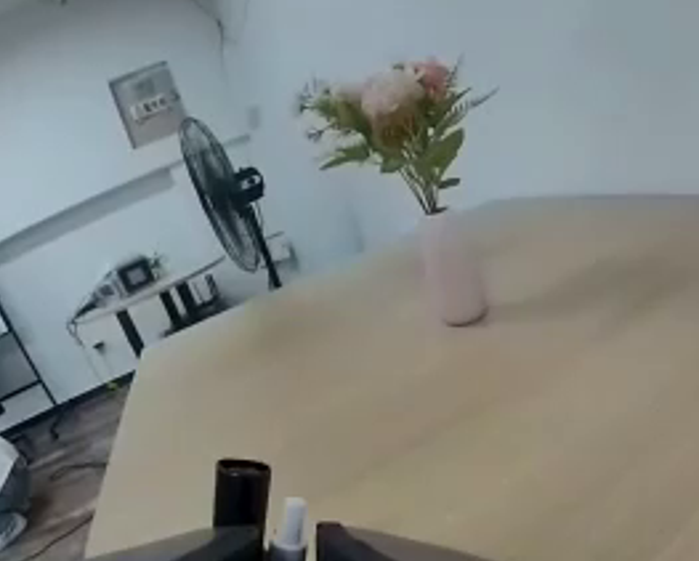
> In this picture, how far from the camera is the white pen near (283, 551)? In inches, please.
3.7 in
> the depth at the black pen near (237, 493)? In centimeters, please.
11.1 cm
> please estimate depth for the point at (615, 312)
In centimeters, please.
37.3 cm
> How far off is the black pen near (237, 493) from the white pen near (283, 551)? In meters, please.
0.025 m
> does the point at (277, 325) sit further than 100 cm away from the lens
No
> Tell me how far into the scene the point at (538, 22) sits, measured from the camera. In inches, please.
30.8 in
